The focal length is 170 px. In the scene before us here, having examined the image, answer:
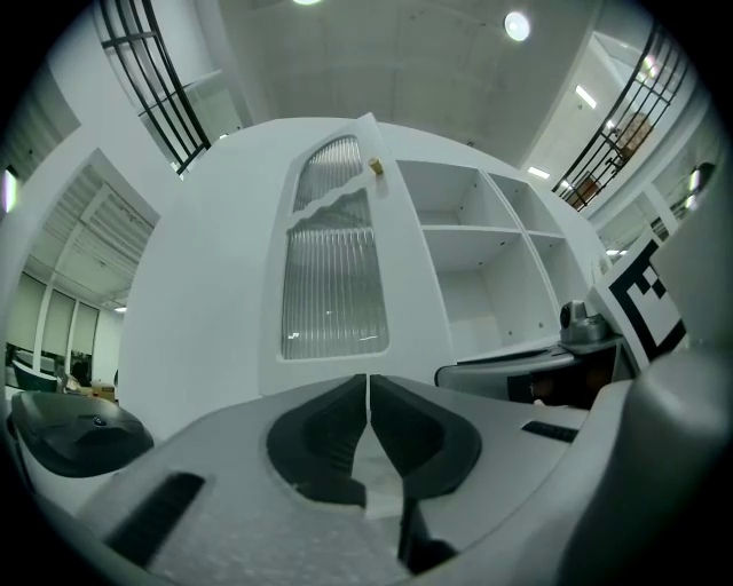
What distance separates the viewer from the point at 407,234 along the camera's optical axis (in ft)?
0.629

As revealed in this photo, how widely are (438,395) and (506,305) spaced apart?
60.7 centimetres

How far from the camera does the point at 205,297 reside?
1.843 ft

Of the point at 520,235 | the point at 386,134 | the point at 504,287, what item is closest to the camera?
the point at 520,235

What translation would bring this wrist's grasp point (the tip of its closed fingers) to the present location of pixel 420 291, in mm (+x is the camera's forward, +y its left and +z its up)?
(57, -45, 53)

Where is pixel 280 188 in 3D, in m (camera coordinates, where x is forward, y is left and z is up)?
(0.777, 0.457, 0.541)

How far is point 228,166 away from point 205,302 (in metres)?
1.138

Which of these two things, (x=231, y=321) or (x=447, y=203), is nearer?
(x=231, y=321)

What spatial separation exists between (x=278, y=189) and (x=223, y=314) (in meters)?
0.667

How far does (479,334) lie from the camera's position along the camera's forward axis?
52.6 centimetres

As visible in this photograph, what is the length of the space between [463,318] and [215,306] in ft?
3.021

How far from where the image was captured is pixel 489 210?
514mm

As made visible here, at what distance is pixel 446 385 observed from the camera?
12.2 cm

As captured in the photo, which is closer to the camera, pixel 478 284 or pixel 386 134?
pixel 478 284

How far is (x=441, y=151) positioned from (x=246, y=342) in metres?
1.619

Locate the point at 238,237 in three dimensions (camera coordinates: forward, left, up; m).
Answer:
(0.658, 0.577, 0.241)

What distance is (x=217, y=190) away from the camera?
813mm

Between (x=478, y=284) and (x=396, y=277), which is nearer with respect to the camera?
(x=396, y=277)

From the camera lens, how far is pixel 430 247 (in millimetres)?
457

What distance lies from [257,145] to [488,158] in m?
1.947

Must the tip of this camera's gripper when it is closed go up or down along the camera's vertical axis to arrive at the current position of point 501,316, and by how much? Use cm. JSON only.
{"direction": "down", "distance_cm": 3.7}

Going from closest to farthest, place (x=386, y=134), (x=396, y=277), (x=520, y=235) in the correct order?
(x=396, y=277) → (x=520, y=235) → (x=386, y=134)

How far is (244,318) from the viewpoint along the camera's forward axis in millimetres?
536

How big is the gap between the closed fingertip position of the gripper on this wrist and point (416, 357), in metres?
0.059

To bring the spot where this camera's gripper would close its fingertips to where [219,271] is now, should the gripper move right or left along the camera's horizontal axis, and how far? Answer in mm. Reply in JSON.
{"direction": "left", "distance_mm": 631}

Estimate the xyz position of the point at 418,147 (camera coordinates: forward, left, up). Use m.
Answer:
(1.012, -0.373, 1.042)

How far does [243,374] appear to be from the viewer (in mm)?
471
